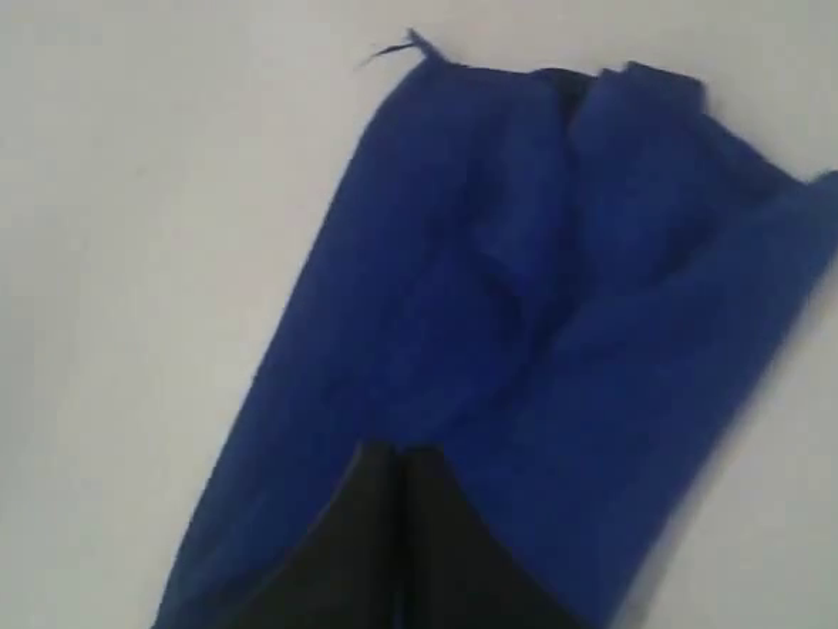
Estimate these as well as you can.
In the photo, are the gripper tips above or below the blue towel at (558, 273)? below
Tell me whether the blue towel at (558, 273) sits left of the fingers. no
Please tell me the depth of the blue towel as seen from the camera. approximately 0.282 m
